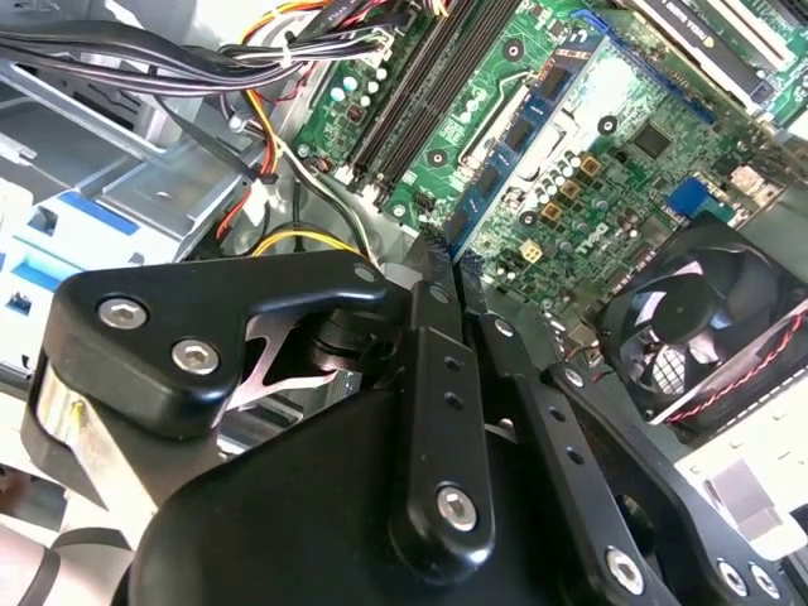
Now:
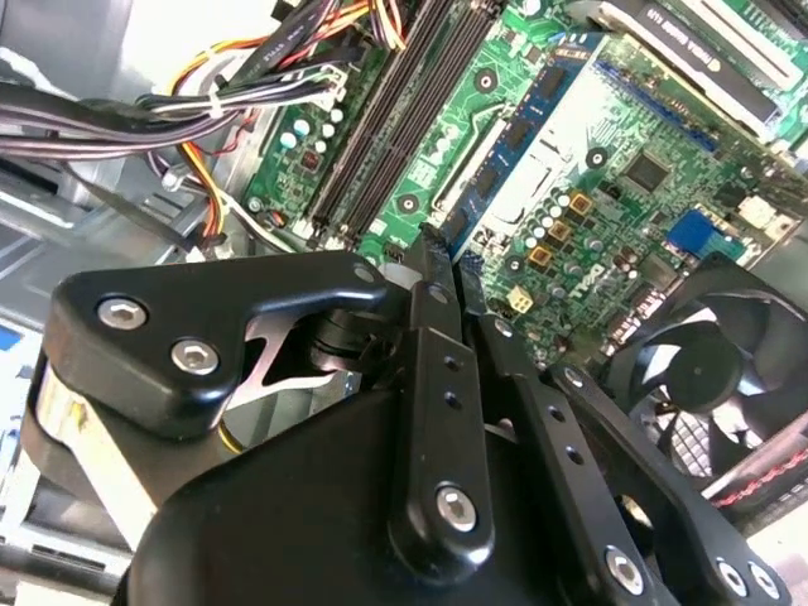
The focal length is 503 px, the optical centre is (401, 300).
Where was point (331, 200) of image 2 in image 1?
[370, 150]
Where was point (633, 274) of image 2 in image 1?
[633, 233]
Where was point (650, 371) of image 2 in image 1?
[641, 317]
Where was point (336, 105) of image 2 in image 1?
[382, 64]
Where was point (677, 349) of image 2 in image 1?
[664, 294]
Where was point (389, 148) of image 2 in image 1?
[424, 106]
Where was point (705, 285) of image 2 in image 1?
[694, 240]
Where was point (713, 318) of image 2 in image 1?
[699, 270]
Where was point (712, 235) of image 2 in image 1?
[706, 200]
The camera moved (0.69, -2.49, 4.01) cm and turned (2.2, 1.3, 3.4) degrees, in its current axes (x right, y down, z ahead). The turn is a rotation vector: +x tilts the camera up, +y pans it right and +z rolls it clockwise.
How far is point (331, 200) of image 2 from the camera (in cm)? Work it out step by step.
In image 1: (370, 150)
Lens distortion: small
With the camera's turn undone = (370, 150) rotated by (-2.2, -1.3, -3.4) degrees = (351, 173)
Parallax in y = 173 - 200 = -27 px
Pixels from centre = 173 - 300 = -127 px
Depth = (focal length * move down - pixels from centre * move ahead) / parallax = (503 * (-2.49) - (-127) * 4.01) / (-27) = (-1252.47 - (-509.27)) / (-27) = -743.2 / (-27) = 27.5 cm
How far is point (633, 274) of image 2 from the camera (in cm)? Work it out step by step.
In image 1: (633, 233)
Lens distortion: small
With the camera's turn undone = (633, 233) rotated by (-2.2, -1.3, -3.4) degrees = (614, 240)
Parallax in y = 240 - 274 = -34 px
Pixels from centre = 240 - 300 = -60 px
Depth = (focal length * move down - pixels from centre * move ahead) / parallax = (503 * (-2.49) - (-60) * 4.01) / (-34) = (-1252.47 - (-240.6)) / (-34) = -1011.87 / (-34) = 29.8 cm
